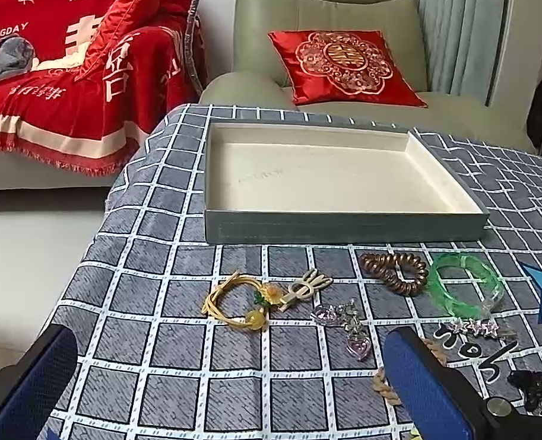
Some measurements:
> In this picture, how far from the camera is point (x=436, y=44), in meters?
approx. 1.302 meters
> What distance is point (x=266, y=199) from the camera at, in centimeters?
approx. 37.2 centimeters
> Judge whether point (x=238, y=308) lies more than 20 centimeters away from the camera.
yes
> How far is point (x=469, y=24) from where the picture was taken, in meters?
approx. 1.086 meters
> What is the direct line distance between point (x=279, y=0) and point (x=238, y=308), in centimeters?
approx. 127.5 centimeters
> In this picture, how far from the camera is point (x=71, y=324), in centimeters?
approx. 22.2 centimeters
